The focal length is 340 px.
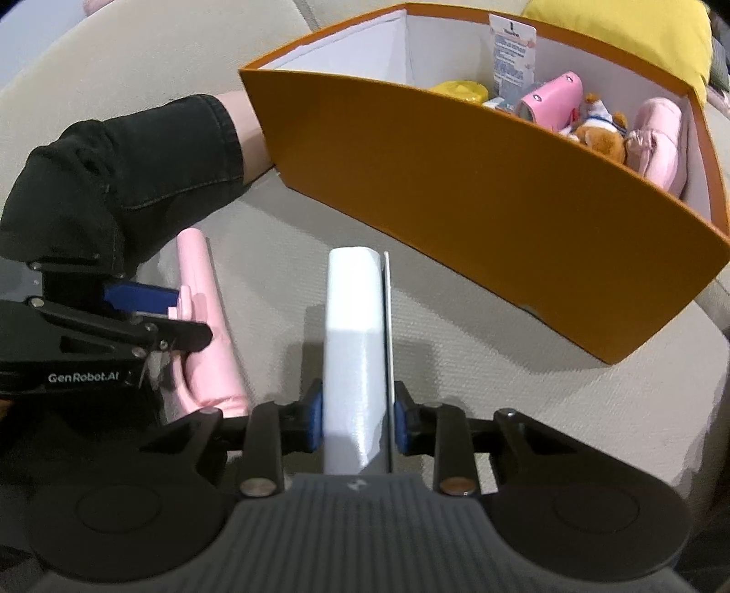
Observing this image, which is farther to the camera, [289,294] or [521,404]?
[289,294]

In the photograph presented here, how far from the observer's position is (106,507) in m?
0.040

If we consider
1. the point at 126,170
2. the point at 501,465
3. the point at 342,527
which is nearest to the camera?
the point at 342,527

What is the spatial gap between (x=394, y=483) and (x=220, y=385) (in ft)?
0.495

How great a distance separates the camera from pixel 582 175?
92mm

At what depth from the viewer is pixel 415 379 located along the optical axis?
176 mm

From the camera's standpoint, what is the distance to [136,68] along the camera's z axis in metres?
0.222

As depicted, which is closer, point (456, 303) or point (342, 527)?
point (342, 527)

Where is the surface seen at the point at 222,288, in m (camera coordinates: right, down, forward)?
(-0.103, -0.014, 0.230)

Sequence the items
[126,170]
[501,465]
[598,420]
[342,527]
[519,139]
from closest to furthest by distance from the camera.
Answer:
1. [342,527]
2. [501,465]
3. [519,139]
4. [598,420]
5. [126,170]

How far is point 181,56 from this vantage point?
0.244m

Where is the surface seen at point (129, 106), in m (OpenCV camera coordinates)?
(-0.238, -0.204, 0.234)

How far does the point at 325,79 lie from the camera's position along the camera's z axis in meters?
0.139

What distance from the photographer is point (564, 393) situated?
0.157 m

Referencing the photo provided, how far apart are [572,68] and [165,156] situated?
335 mm

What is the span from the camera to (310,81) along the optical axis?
14.8cm

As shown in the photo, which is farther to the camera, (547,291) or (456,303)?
(456,303)

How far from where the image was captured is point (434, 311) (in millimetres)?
193

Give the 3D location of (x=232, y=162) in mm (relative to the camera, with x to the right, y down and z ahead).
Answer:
(-112, -123, 252)

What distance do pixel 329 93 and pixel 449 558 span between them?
184 millimetres

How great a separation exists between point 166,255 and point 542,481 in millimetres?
308

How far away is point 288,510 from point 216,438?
3.7cm

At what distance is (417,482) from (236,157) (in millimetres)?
280
